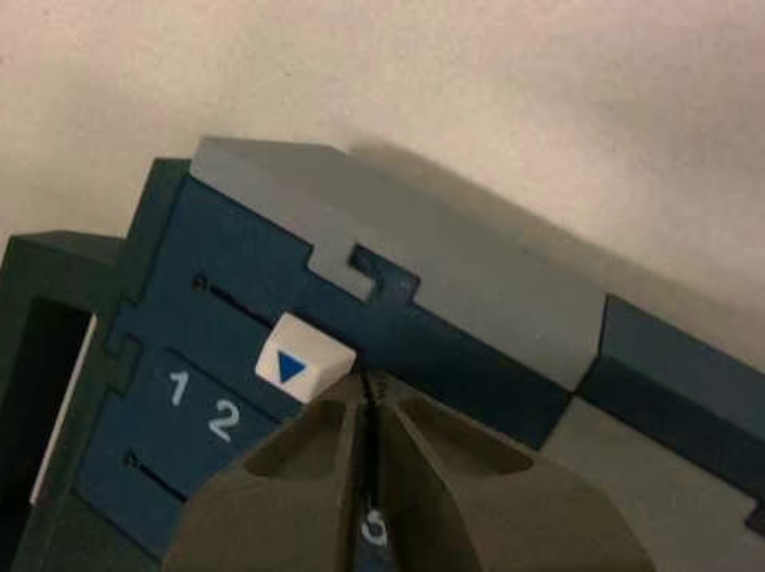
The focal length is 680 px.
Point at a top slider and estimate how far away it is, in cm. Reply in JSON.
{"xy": [306, 356], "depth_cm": 14.5}
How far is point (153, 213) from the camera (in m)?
0.17
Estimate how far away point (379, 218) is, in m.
0.15
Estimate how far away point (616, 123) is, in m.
0.20
